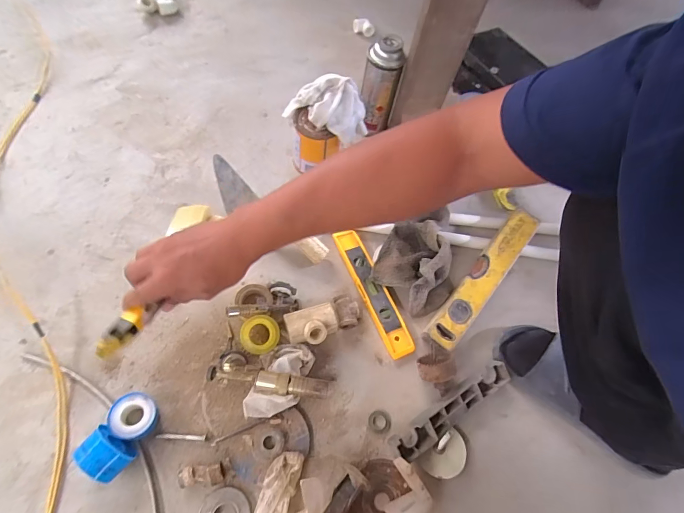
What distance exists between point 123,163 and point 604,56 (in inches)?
27.73

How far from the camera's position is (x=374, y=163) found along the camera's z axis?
1.121 ft

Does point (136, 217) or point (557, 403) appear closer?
point (557, 403)

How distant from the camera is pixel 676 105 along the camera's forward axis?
18.6cm

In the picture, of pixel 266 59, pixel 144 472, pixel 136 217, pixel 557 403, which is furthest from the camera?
pixel 266 59

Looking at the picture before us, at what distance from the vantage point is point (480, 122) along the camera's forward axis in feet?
1.018

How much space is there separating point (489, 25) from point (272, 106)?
30.09 inches

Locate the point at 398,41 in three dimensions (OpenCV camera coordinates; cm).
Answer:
(9.3, -35.3, 60.4)

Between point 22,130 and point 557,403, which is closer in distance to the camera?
point 557,403

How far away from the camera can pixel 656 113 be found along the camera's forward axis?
0.191m

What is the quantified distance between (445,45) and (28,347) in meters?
0.749

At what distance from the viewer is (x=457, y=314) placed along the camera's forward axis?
0.562 meters

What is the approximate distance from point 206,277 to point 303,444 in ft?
0.845

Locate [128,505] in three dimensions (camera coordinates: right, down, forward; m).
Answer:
(-0.250, 0.292, 0.430)

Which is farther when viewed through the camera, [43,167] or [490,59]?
[490,59]

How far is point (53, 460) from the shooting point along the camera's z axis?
44.1cm

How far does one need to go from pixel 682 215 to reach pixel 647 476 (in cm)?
50.6

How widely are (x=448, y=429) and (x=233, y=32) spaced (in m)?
0.948

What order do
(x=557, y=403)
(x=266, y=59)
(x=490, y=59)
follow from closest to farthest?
(x=557, y=403), (x=490, y=59), (x=266, y=59)

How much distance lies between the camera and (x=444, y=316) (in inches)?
21.85

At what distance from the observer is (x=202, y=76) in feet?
2.680

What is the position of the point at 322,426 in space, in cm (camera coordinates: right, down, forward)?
(-2.6, 22.8, 49.2)

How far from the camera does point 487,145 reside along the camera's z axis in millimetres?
307
